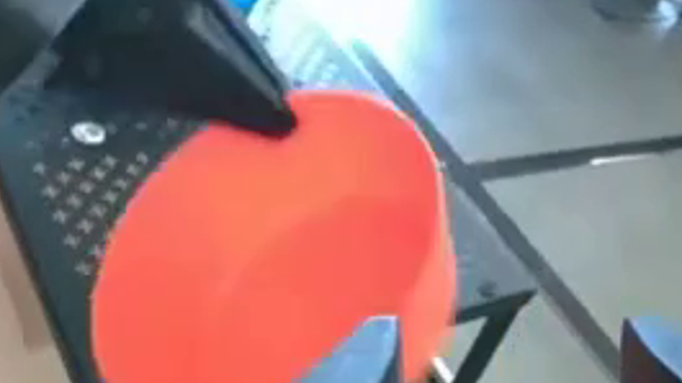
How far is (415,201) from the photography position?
276 millimetres

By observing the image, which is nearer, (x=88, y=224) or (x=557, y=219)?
(x=88, y=224)

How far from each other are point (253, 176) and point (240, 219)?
16 mm

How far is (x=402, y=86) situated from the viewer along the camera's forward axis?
8.282ft

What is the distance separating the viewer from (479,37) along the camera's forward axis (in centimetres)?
293.5

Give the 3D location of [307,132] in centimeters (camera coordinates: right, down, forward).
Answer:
(-1.0, -2.0, 29.6)

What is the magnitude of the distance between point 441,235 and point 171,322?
0.317 feet

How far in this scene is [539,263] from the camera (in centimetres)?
205.7

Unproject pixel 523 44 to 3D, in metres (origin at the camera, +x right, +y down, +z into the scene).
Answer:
(0.666, -0.529, 2.979)

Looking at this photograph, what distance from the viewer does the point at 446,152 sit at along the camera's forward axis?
2.315m

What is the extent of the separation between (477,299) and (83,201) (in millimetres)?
192

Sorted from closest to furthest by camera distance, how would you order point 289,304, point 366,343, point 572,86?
1. point 366,343
2. point 289,304
3. point 572,86

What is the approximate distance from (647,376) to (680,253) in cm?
237.8

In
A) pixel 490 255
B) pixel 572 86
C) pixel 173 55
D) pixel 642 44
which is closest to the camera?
pixel 173 55

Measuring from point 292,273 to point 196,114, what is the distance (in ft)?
0.206

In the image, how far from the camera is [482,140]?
95.14 inches

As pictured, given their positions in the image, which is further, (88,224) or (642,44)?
(642,44)

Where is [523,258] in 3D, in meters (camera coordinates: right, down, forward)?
(0.462, 0.167, 2.058)

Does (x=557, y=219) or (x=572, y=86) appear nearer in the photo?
(x=557, y=219)

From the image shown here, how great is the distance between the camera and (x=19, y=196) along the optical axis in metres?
0.390

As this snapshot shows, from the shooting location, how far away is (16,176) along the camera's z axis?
1.307ft

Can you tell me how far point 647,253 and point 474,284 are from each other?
1.970 m

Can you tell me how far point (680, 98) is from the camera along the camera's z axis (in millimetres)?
3026
